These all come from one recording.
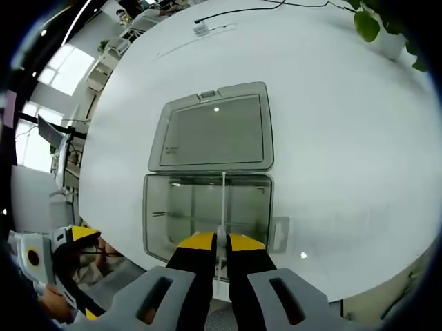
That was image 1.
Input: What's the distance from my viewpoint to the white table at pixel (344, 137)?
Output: around 13.9 cm
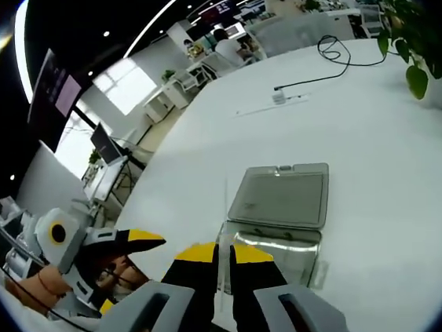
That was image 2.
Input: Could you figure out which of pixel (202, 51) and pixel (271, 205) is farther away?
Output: pixel (202, 51)
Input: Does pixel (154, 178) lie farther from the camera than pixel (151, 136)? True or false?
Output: false
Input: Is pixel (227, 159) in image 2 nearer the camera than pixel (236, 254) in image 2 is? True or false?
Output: false
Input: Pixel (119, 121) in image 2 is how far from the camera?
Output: around 422.3 cm
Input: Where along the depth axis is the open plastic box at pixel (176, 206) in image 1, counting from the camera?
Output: around 21.0 cm
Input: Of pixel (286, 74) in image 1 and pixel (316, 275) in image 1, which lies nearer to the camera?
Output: pixel (316, 275) in image 1
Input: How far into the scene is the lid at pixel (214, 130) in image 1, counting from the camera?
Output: around 18.1 cm
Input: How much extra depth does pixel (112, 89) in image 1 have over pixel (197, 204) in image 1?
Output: around 25.0 cm
